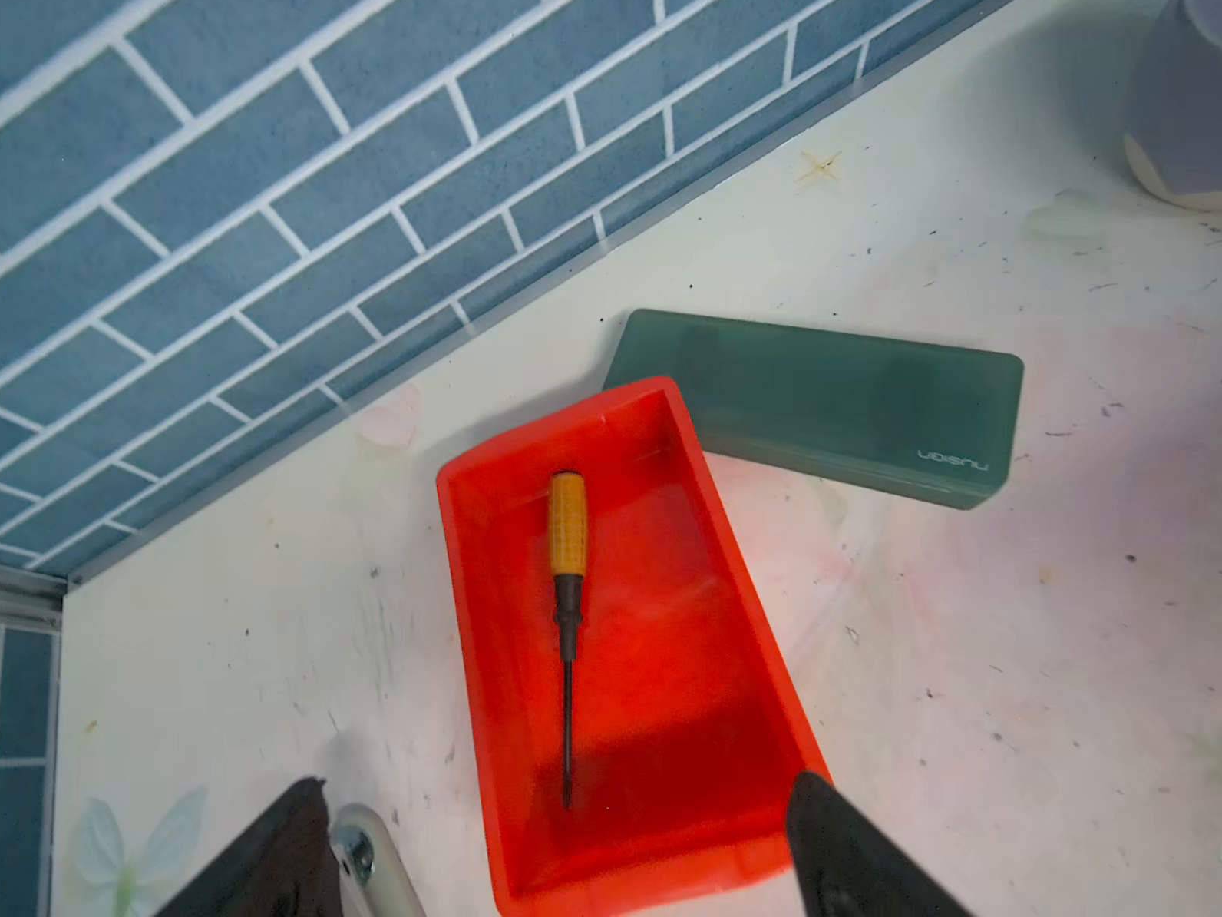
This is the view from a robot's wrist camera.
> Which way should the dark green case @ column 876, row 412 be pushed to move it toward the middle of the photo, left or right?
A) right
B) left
B) left
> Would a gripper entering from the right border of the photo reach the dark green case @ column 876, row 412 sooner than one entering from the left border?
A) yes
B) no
A) yes
